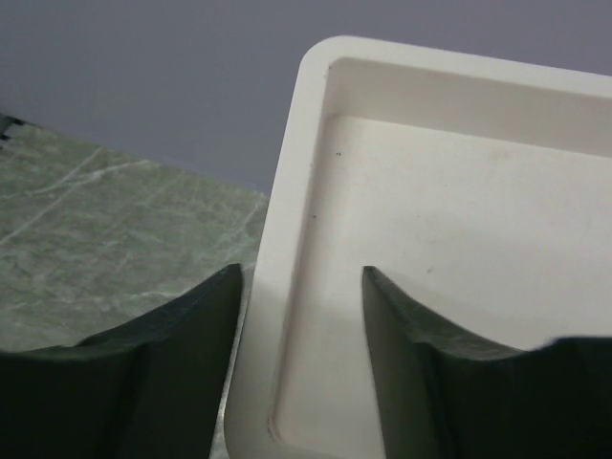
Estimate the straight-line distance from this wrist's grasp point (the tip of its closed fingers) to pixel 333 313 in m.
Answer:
0.022

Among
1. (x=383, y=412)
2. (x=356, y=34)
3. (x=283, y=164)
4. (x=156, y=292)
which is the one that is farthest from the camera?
(x=156, y=292)

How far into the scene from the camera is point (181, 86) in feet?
1.220

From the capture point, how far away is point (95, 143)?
1.617ft

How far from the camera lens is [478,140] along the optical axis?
20.2 centimetres

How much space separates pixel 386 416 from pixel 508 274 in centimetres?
10.2

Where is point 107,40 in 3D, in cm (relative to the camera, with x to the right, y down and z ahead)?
(-19.5, -17.7, 35.2)

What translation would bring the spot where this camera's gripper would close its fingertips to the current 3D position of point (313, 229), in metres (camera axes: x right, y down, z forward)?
(0.005, -0.018, 0.023)

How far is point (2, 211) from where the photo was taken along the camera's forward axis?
0.435 meters

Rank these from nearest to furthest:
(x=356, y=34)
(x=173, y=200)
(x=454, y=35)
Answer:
(x=454, y=35) < (x=356, y=34) < (x=173, y=200)

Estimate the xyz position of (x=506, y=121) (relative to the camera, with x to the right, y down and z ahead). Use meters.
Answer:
(0.100, -0.055, 0.193)

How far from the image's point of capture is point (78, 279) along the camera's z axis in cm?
40.2

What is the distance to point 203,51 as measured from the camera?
32.9cm

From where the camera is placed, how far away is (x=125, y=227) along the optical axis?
436mm

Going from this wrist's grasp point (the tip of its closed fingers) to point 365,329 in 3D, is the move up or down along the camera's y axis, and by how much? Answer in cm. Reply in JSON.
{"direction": "down", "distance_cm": 2.2}

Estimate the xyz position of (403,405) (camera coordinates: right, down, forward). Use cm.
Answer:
(2.0, 3.9, 8.2)

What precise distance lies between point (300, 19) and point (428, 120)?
0.143m

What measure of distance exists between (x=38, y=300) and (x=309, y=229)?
0.365 metres

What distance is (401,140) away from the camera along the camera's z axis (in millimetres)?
199

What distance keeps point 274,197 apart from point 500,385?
0.120 metres

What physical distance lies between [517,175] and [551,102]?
0.122 ft

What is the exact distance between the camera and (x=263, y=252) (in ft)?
0.476

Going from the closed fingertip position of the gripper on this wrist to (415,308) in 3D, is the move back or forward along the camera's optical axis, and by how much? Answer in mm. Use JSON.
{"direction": "back", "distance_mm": 51}

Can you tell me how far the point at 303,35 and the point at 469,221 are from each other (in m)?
0.198

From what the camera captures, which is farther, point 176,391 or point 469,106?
point 469,106

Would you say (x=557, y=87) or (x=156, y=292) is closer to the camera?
(x=557, y=87)

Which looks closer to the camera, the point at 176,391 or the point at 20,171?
the point at 176,391
